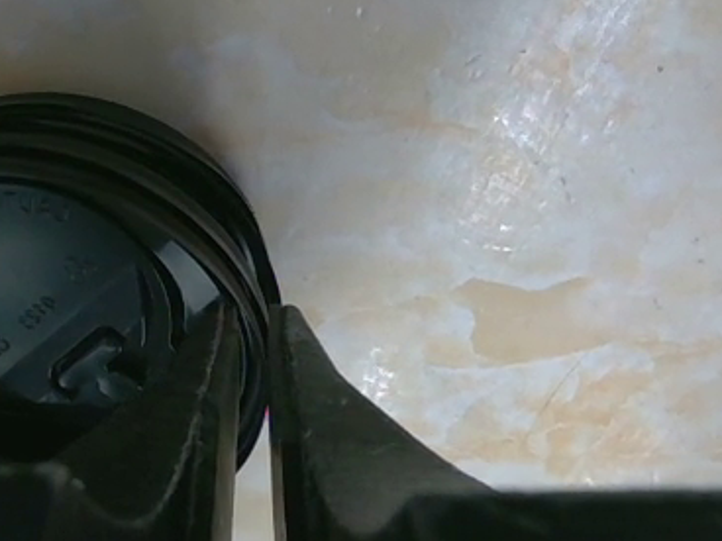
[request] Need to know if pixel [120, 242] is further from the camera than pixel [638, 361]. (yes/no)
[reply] no
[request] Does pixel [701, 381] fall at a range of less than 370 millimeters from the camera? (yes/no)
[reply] yes
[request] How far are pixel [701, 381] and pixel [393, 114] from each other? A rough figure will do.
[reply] about 116 millimeters
